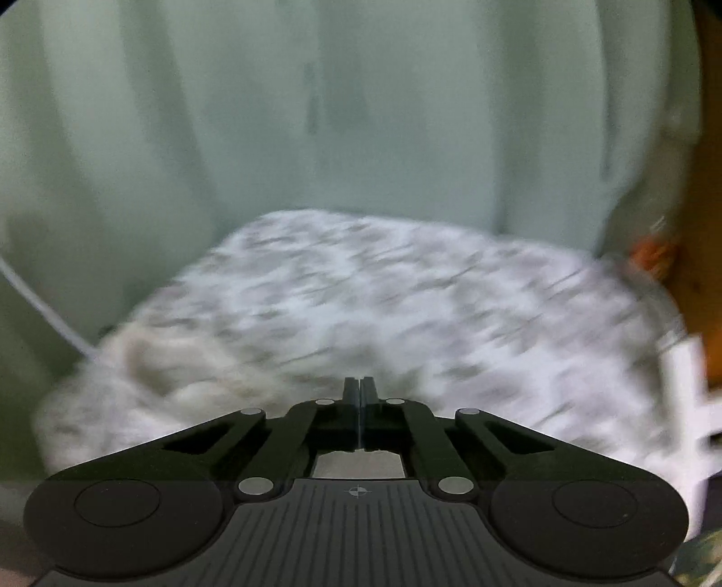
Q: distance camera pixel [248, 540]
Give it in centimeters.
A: It's about 4.0 cm away.
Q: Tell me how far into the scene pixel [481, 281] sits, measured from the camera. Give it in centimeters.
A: It's about 34.9 cm away.
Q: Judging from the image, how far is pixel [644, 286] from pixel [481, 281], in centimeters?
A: I'd say 21.0 cm.
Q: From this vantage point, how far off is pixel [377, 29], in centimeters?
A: Close to 28.8 cm.
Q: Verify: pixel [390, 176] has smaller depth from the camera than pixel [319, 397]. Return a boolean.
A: false
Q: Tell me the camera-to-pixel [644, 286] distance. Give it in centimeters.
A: 28.8 cm.
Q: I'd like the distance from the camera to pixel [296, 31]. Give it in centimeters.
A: About 33.6 cm from the camera.
